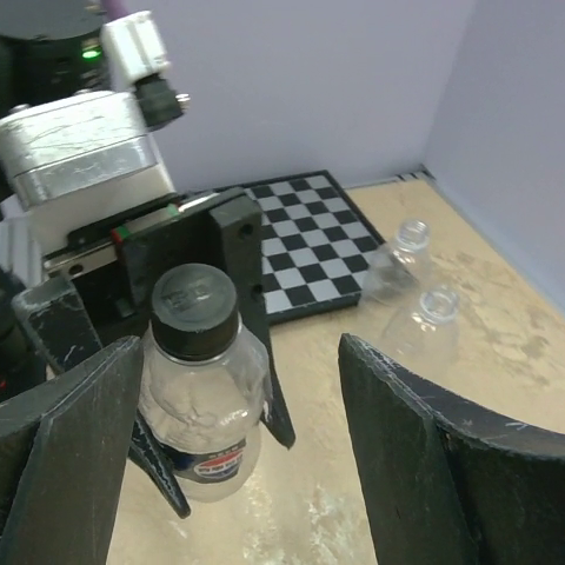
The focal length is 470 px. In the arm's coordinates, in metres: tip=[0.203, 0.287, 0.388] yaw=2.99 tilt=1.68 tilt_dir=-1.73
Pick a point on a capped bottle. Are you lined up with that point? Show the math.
Capped bottle: at (205, 412)
Spot straight below the gripper: (238, 442)
Gap right in the picture ~ -0.012 m
Gap up in the picture ~ 0.002 m
Picture right, in the arm's axes = (cos(yaw), sin(yaw)) = (cos(2.99), sin(2.99)) = (-0.989, 0.151)
Picture up, in the arm's axes = (-sin(yaw), cos(yaw)) = (-0.151, -0.989)
Move = gap right * picture right + gap up * picture up = -0.012 * (-0.989, 0.151) + 0.002 * (-0.151, -0.989) = (0.012, -0.004) m
Goal = tip + move = (0.203, 0.287) + (0.012, -0.004) = (0.215, 0.283) m
Length of the move = sqrt(0.012**2 + (-0.004)**2) = 0.013 m
Lined up (within 0.02 m)? 0.013 < 0.02, so yes
